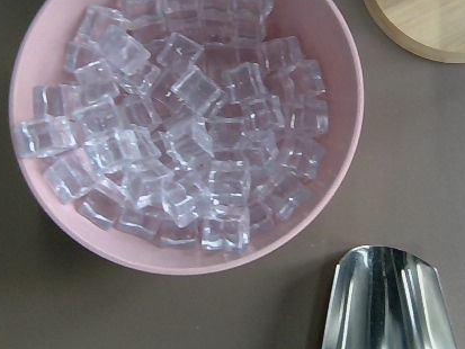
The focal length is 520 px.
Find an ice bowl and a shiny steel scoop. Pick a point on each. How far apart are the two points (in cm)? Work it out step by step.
Ice bowl: pixel (307, 15), depth ≈ 32.7 cm
Shiny steel scoop: pixel (387, 347), depth ≈ 35.6 cm
Offset across the image ≈ 22.8 cm
Depth offset = 35.6 − 32.7 = 2.9 cm
Straight-line distance = √(offset across the image² + depth offset²) = √(22.8² + 2.9²) = 23.0 cm
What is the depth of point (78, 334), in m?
0.37
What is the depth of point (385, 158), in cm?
39.8
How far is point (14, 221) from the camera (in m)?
0.38
